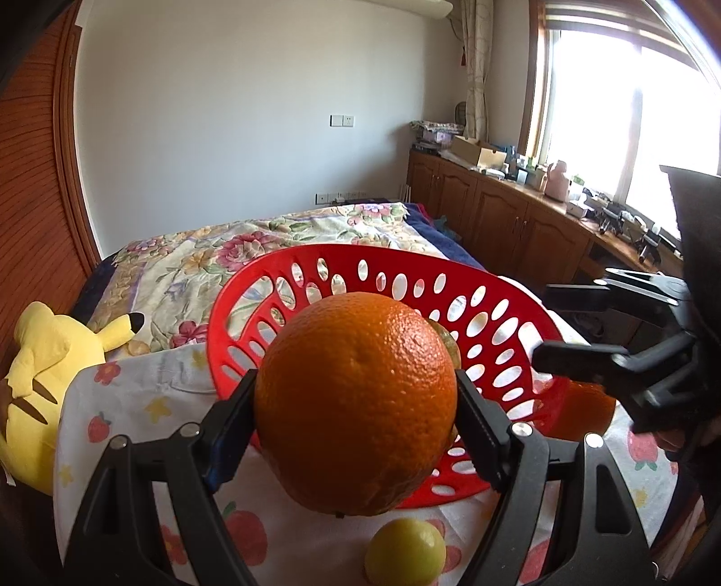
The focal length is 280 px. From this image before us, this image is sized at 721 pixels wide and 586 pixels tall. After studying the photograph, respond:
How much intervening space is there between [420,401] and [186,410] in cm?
22.7

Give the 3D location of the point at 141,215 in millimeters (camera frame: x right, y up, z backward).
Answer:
(-1516, 582, -1429)

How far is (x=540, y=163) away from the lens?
1441mm

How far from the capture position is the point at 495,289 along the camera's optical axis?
0.758ft

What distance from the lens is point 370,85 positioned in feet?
5.03

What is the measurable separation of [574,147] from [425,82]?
120.9 centimetres

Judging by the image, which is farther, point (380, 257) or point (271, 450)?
point (380, 257)

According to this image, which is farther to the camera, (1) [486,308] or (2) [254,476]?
(1) [486,308]

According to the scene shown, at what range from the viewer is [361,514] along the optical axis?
6.8cm

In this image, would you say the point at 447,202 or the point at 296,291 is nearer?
the point at 296,291

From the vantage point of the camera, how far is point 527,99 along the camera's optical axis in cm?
121.2

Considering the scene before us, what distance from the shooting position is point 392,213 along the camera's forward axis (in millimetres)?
1289

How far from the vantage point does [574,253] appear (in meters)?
0.98

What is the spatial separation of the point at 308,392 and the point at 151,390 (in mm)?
245

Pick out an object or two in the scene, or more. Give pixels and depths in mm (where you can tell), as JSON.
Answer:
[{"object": "large orange", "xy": [356, 401], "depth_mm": 69}, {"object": "plush", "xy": [41, 361]}]

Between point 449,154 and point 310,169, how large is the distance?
0.98 meters

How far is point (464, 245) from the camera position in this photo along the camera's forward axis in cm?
171.3

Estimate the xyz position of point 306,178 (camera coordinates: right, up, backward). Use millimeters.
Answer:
(-376, 859, -1827)
